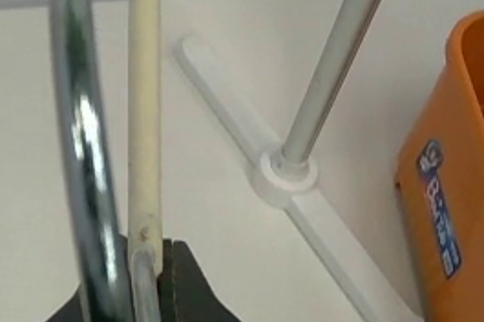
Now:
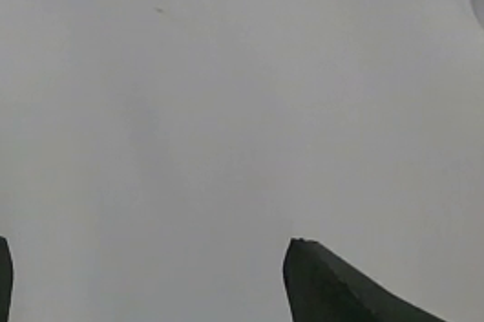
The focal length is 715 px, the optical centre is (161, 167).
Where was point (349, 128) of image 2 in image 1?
hidden
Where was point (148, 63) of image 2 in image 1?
out of view
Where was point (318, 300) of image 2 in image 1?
on the gripper
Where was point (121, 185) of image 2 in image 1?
out of view
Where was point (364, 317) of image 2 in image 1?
on the gripper
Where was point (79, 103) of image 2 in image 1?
out of view
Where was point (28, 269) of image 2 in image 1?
out of view
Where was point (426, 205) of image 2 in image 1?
out of view
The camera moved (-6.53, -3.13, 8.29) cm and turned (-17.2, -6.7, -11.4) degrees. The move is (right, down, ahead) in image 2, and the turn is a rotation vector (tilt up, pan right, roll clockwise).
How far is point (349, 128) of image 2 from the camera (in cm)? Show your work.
Match in image 1: hidden, so can't triangulate
Depth by eye ≈ 48.8 cm
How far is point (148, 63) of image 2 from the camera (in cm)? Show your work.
Match in image 1: out of view, so can't triangulate
Depth by eye ≈ 47.9 cm
